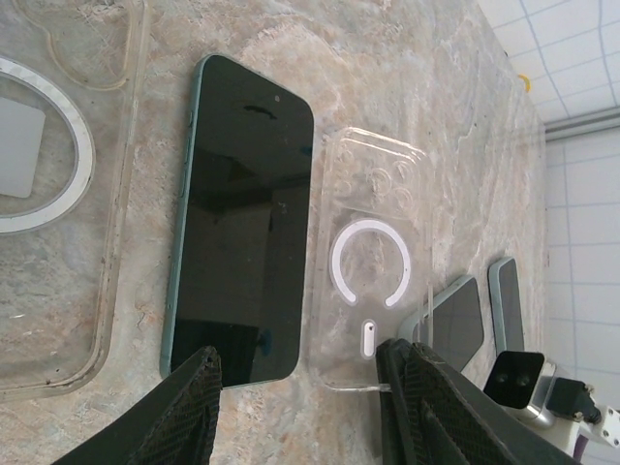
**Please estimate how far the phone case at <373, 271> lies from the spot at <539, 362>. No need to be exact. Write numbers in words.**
Twelve centimetres.

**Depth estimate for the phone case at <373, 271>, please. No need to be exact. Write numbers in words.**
Twenty-six centimetres.

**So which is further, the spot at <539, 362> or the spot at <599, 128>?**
The spot at <599, 128>.

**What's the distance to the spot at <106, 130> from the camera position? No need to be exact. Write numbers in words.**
Fourteen centimetres.

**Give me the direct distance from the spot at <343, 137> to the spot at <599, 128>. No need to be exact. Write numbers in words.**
Sixty-nine centimetres.

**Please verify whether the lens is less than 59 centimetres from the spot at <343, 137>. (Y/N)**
Y.

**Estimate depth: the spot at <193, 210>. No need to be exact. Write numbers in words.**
Sixteen centimetres.

